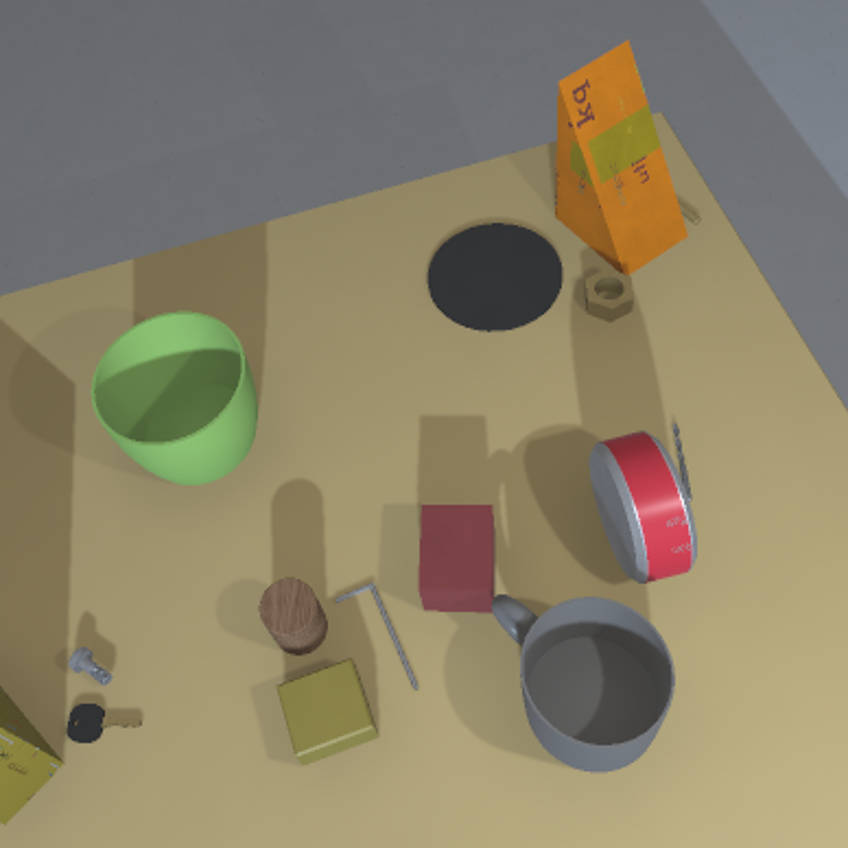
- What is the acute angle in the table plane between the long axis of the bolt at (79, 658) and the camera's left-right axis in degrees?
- 32 degrees
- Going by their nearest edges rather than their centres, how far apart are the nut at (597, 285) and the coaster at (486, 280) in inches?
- 0.7 inches
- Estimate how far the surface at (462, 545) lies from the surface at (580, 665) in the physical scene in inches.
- 3.7 inches
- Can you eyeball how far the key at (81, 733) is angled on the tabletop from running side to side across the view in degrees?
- 0 degrees
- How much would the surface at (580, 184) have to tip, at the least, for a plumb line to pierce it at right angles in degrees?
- 89 degrees
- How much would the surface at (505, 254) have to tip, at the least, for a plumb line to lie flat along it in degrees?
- 90 degrees
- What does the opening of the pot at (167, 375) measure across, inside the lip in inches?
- 4.0 inches
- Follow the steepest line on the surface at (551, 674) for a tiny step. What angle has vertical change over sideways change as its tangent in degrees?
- 0 degrees
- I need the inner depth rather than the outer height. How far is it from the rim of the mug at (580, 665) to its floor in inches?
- 2.3 inches
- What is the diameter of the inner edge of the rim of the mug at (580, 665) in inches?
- 3.0 inches
